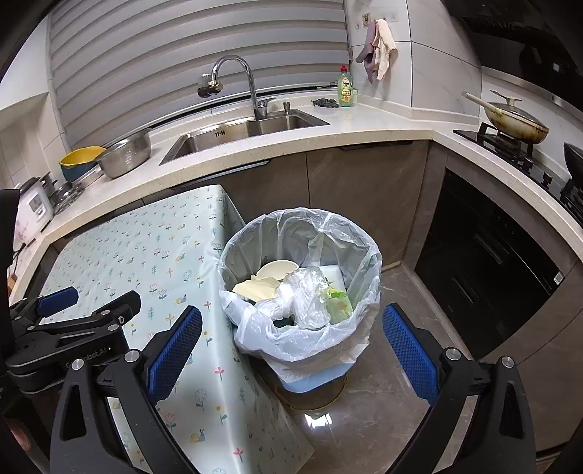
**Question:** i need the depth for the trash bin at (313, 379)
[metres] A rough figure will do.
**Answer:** 0.29

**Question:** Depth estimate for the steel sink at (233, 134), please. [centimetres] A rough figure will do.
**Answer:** 94

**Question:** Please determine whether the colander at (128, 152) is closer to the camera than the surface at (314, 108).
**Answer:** Yes

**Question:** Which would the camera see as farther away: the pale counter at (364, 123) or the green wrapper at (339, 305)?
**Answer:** pale counter

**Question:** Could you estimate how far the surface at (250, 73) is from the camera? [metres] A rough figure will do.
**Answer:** 0.74

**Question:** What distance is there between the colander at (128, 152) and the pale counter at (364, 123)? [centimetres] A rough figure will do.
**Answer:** 84

